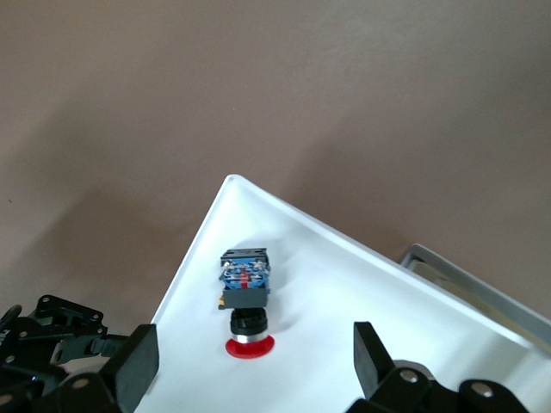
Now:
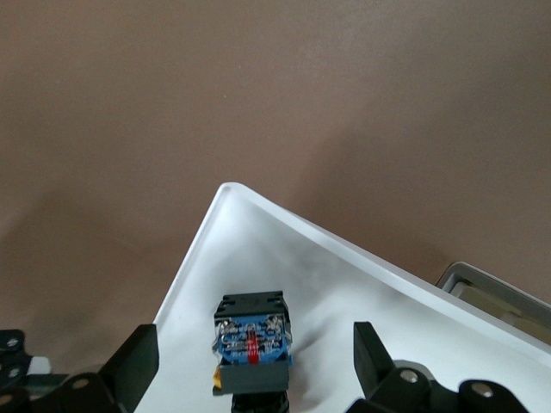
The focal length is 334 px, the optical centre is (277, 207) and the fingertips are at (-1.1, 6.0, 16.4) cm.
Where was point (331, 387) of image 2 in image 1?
[298, 318]
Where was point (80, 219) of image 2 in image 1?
[119, 206]
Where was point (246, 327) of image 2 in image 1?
[240, 265]
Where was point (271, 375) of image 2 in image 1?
[255, 297]
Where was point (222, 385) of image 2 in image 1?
[224, 302]
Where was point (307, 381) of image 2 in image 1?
[282, 311]
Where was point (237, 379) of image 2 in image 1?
[234, 298]
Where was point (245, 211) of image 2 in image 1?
[243, 194]
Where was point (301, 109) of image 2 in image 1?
[293, 120]
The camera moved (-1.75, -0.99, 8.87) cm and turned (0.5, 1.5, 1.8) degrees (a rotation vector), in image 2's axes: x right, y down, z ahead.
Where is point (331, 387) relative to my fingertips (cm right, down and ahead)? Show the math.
Match in image 1: (298, 318)
Lens distortion: small
Corrected for the turn = (298, 318) rotated by (-0.5, -1.5, -1.8) degrees = (293, 321)
Shift in y = 321 - 387 = -66 px
Pixels from centre = 321 - 207 = 114 px
Depth = (focal length * move down - pixels from centre * move ahead) / shift = (334 * (-0.99) - 114 * 8.87) / (-66) = (-330.66 - 1011.18) / (-66) = -1341.84 / (-66) = 20.3 cm
Right of the camera = (x - centre x) * depth / focal length = (331 - 277) * 20.3 / 334 = 3.3 cm
Down from the camera = (y - centre y) * depth / focal length = (387 - 207) * 20.3 / 334 = 10.9 cm
From the fingertips = (right, down, depth) - fingertips = (3.3, 10.9, 20.3) - (-1.1, 6.0, 16.4) = (4.4, 4.9, 3.9) cm
Between the fingers? no
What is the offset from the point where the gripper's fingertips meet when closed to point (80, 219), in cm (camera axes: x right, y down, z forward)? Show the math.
Match in image 1: (119, 206)
Lens distortion: small
Corrected for the turn = (119, 206) rotated by (-0.5, -1.5, -1.8) degrees = (108, 214)
Shift in x = 108 - 80 = 28 px
Pixels from centre = 108 - 277 = -169 px
Depth = (focal length * move right - pixels from centre * move ahead) / shift = (334 * (-1.75) - (-169) * 8.87) / 28 = (-584.5 - (-1499.03)) / 28 = 914.53 / 28 = 32.7 cm
Right of the camera ≈ -19.5 cm
Down from the camera ≈ 1.2 cm
From the fingertips = (right, down, depth) - fingertips = (-19.5, 1.2, 32.7) - (-1.1, 6.0, 16.4) = (-18.4, -4.8, 16.3) cm
Between the fingers? no
